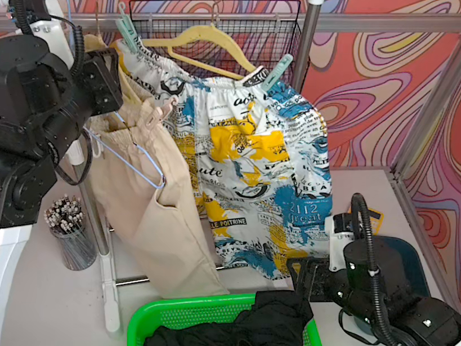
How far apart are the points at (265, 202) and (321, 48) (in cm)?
43.7
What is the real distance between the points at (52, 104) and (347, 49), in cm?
83.4
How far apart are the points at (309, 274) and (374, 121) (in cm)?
68.2
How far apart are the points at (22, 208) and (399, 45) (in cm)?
96.6
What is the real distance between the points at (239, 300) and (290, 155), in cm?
33.8
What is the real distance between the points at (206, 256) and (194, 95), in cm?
27.7
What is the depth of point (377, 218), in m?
1.098
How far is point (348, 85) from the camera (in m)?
1.054
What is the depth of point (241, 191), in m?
0.796
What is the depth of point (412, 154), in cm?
119.5
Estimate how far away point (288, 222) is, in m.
0.771
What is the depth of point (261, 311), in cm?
83.2
